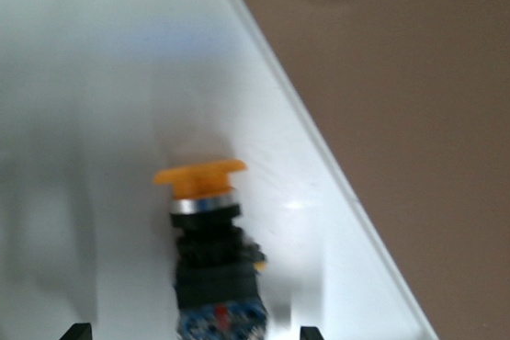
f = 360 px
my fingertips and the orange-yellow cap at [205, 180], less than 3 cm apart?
No.
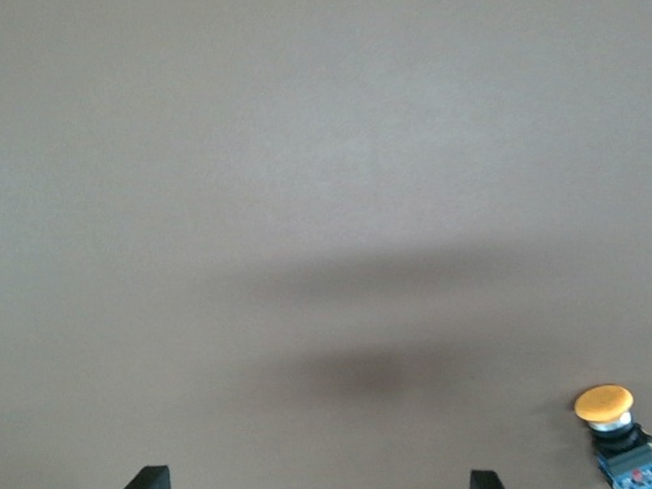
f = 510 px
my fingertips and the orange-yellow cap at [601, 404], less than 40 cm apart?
Yes.
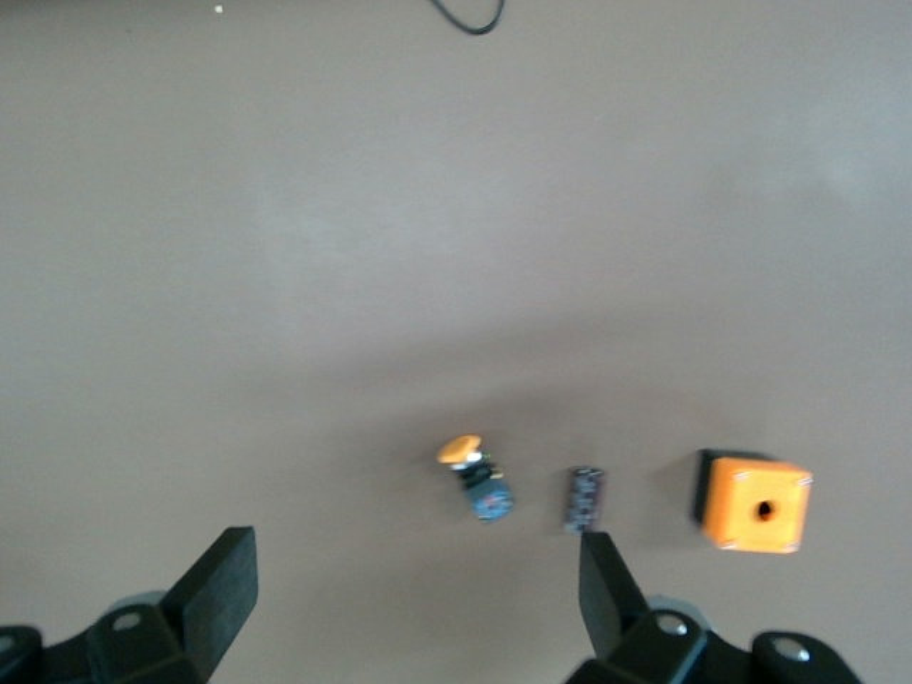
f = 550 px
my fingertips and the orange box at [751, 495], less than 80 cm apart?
Yes.
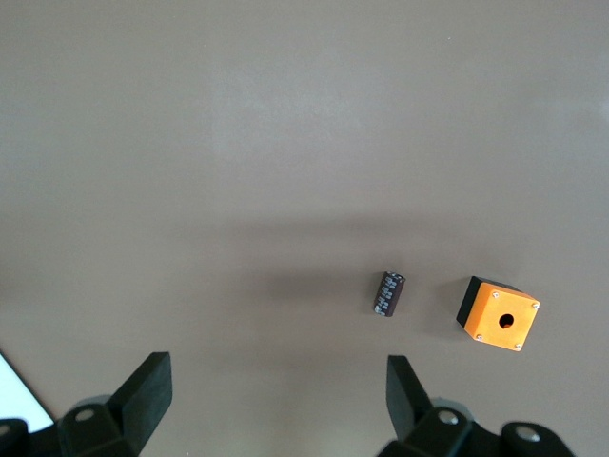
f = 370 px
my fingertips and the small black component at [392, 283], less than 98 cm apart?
Yes.
